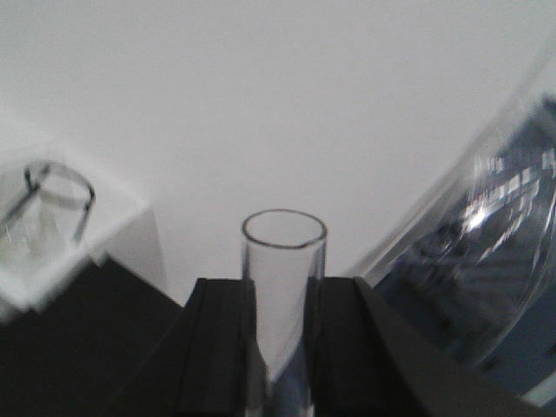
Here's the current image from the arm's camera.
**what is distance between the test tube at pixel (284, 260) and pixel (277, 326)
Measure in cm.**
About 1.6 centimetres.

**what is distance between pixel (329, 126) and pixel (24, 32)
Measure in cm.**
About 43.3 centimetres.

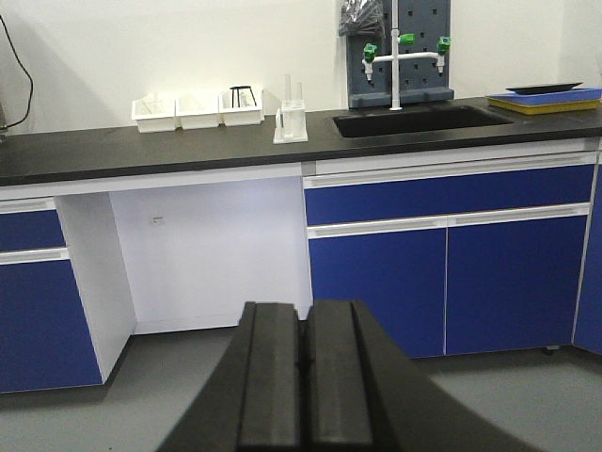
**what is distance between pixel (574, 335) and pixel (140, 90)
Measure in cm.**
About 175.0 centimetres.

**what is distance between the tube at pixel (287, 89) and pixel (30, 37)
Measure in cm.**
About 108.5 centimetres.

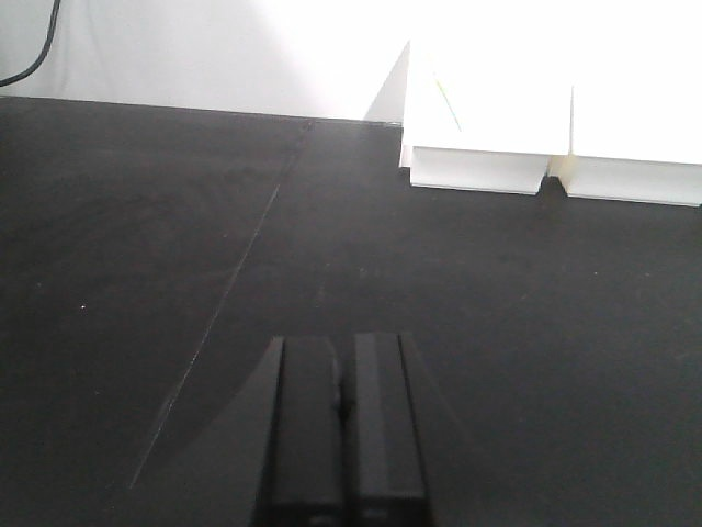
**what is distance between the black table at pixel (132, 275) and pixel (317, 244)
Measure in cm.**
About 15.0 centimetres.

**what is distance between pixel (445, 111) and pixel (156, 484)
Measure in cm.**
About 54.3 centimetres.

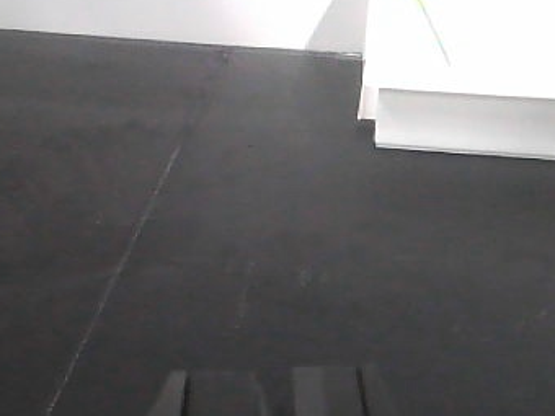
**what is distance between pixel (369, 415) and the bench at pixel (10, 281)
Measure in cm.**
About 34.9 centimetres.

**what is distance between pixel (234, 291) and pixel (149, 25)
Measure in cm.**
About 42.4 centimetres.

